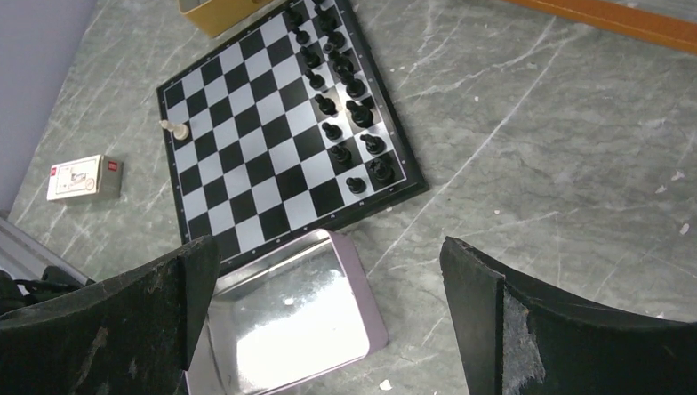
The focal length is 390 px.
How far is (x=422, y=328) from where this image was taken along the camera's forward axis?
338mm

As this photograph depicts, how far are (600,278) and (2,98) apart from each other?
2.713 feet

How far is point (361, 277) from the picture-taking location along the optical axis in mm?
357

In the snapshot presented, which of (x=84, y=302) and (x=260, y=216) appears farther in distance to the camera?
(x=260, y=216)

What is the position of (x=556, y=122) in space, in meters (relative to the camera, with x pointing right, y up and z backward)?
(0.178, 0.064, -0.329)

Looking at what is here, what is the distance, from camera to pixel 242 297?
41.4 centimetres

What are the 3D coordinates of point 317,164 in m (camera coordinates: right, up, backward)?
(-0.032, 0.034, -0.394)

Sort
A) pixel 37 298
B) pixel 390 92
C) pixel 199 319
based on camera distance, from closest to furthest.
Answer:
pixel 199 319
pixel 390 92
pixel 37 298

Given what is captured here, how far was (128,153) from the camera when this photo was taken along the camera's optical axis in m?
0.538

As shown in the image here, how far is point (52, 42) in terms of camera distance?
2.064 ft

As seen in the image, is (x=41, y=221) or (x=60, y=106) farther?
(x=60, y=106)

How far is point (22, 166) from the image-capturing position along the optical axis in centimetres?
64.6

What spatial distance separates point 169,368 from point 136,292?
0.098 ft

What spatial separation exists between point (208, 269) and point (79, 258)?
0.523 meters

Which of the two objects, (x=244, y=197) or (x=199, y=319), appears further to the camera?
(x=244, y=197)

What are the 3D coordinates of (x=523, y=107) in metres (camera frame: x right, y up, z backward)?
(0.155, 0.080, -0.343)

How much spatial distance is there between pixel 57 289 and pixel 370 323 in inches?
17.21

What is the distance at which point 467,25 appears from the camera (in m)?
0.379

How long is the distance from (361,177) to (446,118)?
9.8 cm

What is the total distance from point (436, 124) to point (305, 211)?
0.506 feet

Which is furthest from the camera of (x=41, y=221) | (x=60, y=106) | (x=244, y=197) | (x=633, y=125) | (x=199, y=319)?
(x=60, y=106)

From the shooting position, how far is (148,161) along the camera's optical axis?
0.518m

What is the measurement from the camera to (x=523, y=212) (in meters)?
0.326
